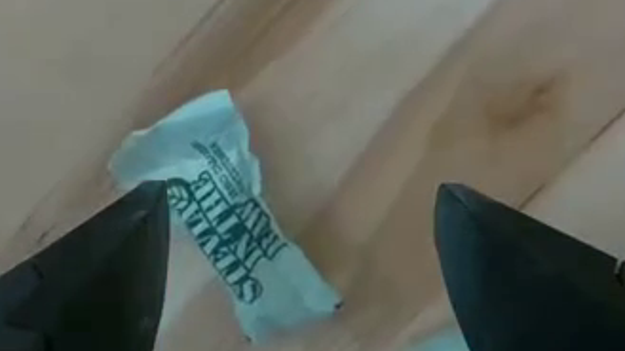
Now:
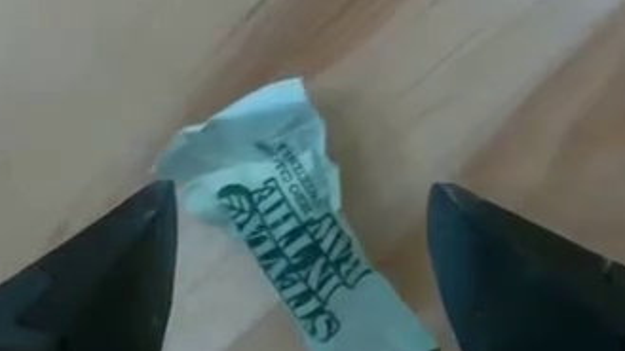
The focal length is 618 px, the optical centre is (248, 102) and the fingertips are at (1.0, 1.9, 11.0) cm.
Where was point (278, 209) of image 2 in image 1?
[211, 196]
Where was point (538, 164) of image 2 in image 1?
[412, 154]
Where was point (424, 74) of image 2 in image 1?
[323, 85]
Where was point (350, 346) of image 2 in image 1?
[271, 306]
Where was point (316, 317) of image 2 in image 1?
[243, 283]
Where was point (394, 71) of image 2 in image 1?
[299, 83]
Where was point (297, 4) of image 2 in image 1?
[225, 30]
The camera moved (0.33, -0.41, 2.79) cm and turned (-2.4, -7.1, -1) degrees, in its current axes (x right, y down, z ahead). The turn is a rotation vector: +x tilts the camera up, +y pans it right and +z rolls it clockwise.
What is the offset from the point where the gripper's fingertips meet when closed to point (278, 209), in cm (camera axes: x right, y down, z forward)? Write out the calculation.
Same point in image 1: (211, 196)
Lens distortion: small
Corrected for the turn = (211, 196) rotated by (2.4, 7.1, 1) degrees = (286, 170)
Parallax in y = 170 - 209 = -39 px
Pixels from centre = 170 - 102 = 68 px
Depth = (focal length × move down - pixels from centre × move ahead) / parallax = (618 × (-0.41) - 68 × 2.79) / (-39) = (-253.38 - 189.72) / (-39) = -443.1 / (-39) = 11.4 cm
Right of the camera = (x - centre x) × depth / focal length = (278 - 248) × 11.4 / 618 = 0.6 cm
Down from the camera = (y - centre y) × depth / focal length = (209 - 102) × 11.4 / 618 = 2.0 cm
From the fingertips = (right, down, depth) - fingertips = (0.6, 2.0, 11.4) - (1.0, 1.9, 11.0) = (-0.4, 0.1, 0.4) cm
Would closing now pinch that exact spot? yes
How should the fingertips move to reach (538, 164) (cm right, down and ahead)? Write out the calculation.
Same point in image 1: (412, 154)
Lens distortion: small
Corrected for the turn = (412, 154) rotated by (2.4, 7.1, 1) degrees = (496, 133)
Parallax in x = 496 - 538 = -42 px
Pixels from centre = 496 - 248 = 248 px
Depth = (focal length × move right - pixels from centre × move ahead) / parallax = (618 × 0.33 - 248 × 2.79) / (-42) = (203.94 - 691.92) / (-42) = -487.98 / (-42) = 11.6 cm
Right of the camera = (x - centre x) × depth / focal length = (538 - 248) × 11.6 / 618 = 5.4 cm
Down from the camera = (y - centre y) × depth / focal length = (164 - 102) × 11.6 / 618 = 1.2 cm
From the fingertips = (right, down, depth) - fingertips = (5.4, 1.2, 11.6) - (1.0, 1.9, 11.0) = (4.4, -0.7, 0.6) cm
Would closing now pinch that exact spot? maybe
